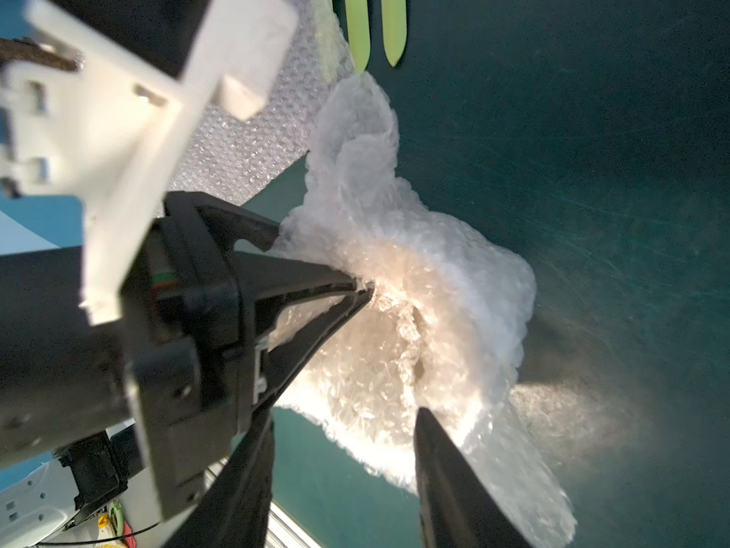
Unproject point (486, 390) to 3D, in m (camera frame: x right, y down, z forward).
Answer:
(0.040, 0.036, 0.108)

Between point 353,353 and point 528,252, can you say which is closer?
point 353,353

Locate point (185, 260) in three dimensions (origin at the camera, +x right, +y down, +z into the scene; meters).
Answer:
(-0.053, -0.004, 0.085)

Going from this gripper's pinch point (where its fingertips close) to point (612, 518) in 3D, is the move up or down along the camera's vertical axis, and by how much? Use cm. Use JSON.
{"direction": "down", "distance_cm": 7.6}

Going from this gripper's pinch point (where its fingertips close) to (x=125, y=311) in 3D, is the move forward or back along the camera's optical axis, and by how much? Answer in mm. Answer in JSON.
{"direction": "back", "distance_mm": 26}

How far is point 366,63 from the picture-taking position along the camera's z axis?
20.3 centimetres

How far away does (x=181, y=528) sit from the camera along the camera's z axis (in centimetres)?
6.1

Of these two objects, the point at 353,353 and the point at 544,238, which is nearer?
the point at 353,353

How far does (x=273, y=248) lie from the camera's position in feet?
0.44

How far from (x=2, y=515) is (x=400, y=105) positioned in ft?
1.88

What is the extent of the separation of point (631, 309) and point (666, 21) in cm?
11.9

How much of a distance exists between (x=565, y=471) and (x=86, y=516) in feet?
1.81

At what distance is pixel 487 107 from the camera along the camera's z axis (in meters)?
0.18

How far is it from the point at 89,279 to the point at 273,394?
0.07m

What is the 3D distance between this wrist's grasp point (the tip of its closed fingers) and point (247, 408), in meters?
0.03

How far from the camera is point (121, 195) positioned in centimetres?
6.8

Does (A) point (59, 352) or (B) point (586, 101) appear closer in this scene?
(A) point (59, 352)

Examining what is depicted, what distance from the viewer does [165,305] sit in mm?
74

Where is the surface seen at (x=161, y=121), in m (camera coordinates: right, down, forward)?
(-0.047, -0.033, 0.065)

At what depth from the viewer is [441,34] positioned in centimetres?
18.1

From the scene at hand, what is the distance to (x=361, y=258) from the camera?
0.12 m

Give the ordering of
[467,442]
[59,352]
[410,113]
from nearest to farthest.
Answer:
1. [59,352]
2. [467,442]
3. [410,113]

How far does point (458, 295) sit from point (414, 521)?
0.749 feet

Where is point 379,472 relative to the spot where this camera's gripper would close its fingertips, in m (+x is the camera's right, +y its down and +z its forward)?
(0.014, 0.029, 0.036)

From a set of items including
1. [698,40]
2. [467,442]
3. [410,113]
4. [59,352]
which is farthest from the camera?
[410,113]

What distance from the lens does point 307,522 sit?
326 mm

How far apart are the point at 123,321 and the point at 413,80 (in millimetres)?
196
